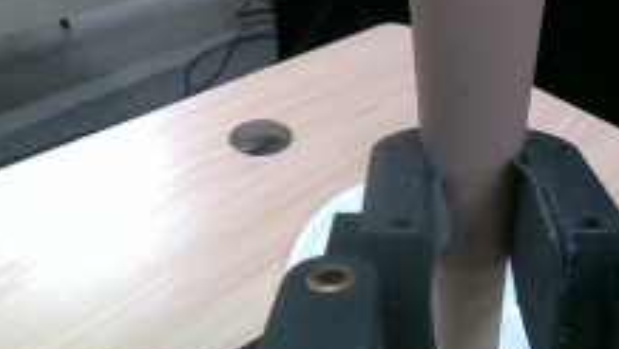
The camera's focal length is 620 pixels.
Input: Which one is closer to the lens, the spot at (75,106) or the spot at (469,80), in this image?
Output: Closer: the spot at (469,80)
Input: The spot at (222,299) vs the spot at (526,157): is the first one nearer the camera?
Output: no
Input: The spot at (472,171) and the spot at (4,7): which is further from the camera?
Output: The spot at (4,7) is the more distant one.
